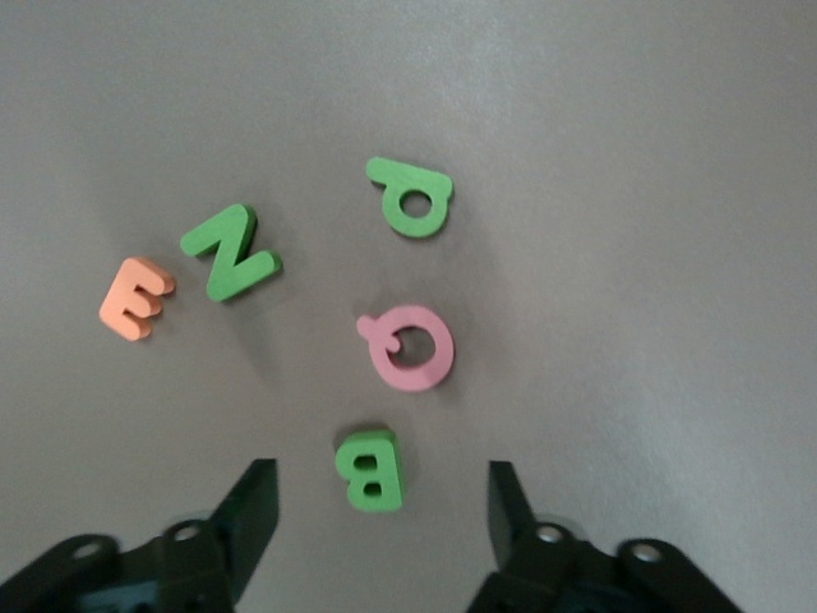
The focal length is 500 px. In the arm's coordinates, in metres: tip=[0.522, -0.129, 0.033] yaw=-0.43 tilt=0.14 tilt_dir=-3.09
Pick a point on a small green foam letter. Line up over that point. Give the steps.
Small green foam letter: at (367, 459)
Going straight down, the gripper lands at: (396, 456)
Error right in the picture ≈ -0.013 m
Error up in the picture ≈ -0.005 m
Picture right, in the arm's axes = (cos(yaw), sin(yaw)) = (cos(-0.43), sin(-0.43)) = (0.909, -0.417)
Picture up, in the arm's axes = (-sin(yaw), cos(yaw)) = (0.417, 0.909)
Move = error right × picture right + error up × picture up = -0.013 × (0.909, -0.417) + (-0.005) × (0.417, 0.909) = (-0.014, 0.001) m
Goal = tip + move = (0.522, -0.129) + (-0.014, 0.001) = (0.508, -0.128) m
Length of the move = √((-0.014)² + 0.001²) = 0.014 m
Already lined up (within 0.02 m)? 0.014 < 0.02, so yes
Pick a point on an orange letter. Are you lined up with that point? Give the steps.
Orange letter: at (132, 300)
Going straight down, the gripper lands at: (396, 456)
Error right in the picture ≈ -0.109 m
Error up in the picture ≈ 0.062 m
Picture right, in the arm's axes = (cos(yaw), sin(yaw)) = (cos(-0.43), sin(-0.43)) = (0.909, -0.417)
Picture up, in the arm's axes = (-sin(yaw), cos(yaw)) = (0.417, 0.909)
Move = error right × picture right + error up × picture up = -0.109 × (0.909, -0.417) + 0.062 × (0.417, 0.909) = (-0.073, 0.102) m
Goal = tip + move = (0.522, -0.129) + (-0.073, 0.102) = (0.449, -0.027) m
Length of the move = √((-0.073)² + 0.102²) = 0.125 m
Lined up (within 0.02 m)? 0.125 ≥ 0.02, so no
